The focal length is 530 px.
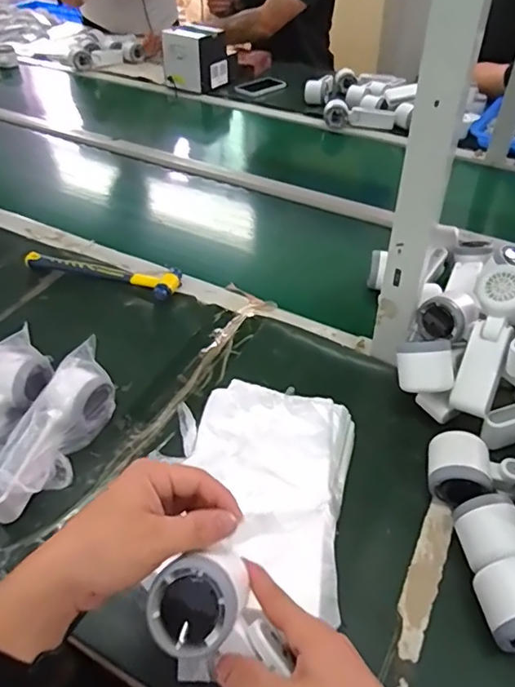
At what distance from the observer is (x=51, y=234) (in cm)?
88.6

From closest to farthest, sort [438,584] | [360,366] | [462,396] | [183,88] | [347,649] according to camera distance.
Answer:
[347,649] < [438,584] < [462,396] < [360,366] < [183,88]

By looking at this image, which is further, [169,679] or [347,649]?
[169,679]

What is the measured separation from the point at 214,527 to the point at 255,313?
40.6 centimetres

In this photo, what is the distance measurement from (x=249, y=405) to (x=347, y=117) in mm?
888

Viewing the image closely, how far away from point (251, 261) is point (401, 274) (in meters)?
2.043

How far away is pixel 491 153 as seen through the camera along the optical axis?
3.570 ft

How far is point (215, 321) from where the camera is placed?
28.88 inches

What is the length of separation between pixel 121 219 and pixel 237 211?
524 mm

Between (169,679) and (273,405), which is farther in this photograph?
(273,405)

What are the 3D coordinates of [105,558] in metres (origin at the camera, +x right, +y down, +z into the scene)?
(-0.092, 0.129, 0.341)

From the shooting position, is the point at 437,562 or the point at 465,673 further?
the point at 437,562

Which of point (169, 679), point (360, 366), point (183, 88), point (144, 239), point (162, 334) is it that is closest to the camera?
point (169, 679)

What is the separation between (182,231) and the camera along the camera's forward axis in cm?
240.2

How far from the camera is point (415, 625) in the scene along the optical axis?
1.523 feet

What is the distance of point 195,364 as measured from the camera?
26.60 inches

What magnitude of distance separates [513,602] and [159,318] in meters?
0.522

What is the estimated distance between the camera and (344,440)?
0.552 metres

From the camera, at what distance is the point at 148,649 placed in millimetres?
456

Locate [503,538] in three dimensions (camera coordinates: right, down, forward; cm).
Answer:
(21.1, 16.5, 45.9)

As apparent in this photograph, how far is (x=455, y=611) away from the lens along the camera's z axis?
473 mm

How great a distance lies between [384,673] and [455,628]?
0.073m

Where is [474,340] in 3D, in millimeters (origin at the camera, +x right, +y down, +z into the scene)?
(240, -5, 571)
